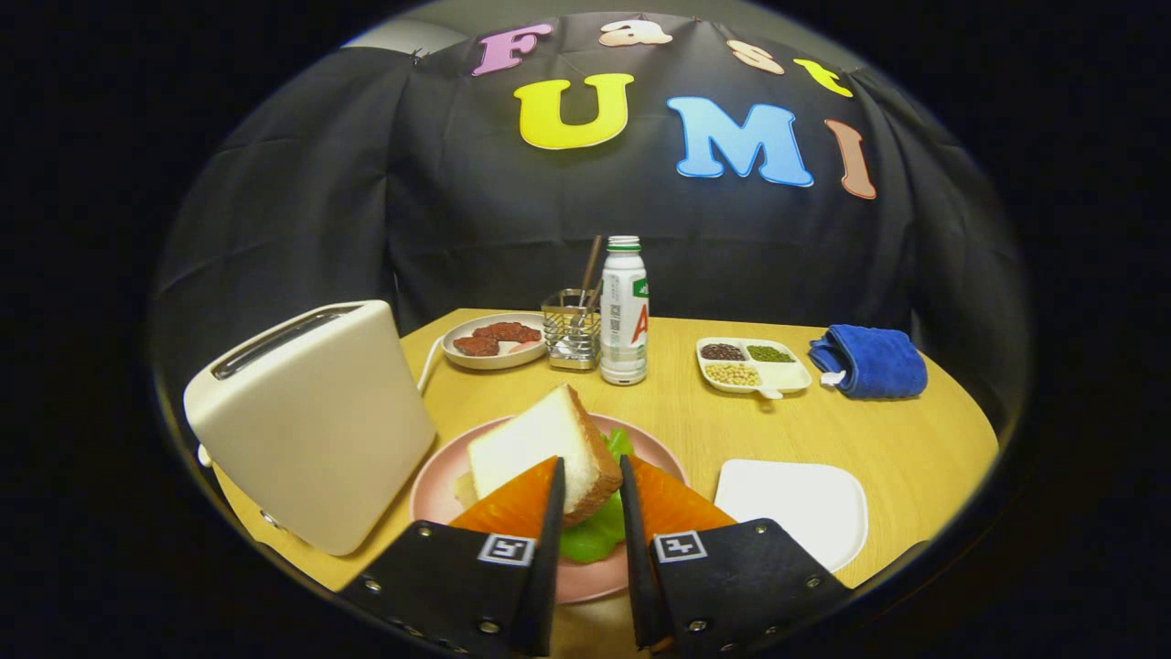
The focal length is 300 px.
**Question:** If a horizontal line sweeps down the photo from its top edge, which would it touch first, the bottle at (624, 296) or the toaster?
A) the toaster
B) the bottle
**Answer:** B)

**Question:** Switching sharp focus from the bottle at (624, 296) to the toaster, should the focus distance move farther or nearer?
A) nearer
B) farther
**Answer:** A)

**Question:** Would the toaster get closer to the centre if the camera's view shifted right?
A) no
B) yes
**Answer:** A)

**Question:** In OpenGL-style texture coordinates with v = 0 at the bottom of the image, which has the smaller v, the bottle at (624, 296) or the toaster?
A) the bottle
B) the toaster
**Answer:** B)

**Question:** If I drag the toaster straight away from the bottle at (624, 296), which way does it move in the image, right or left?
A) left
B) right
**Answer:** A)

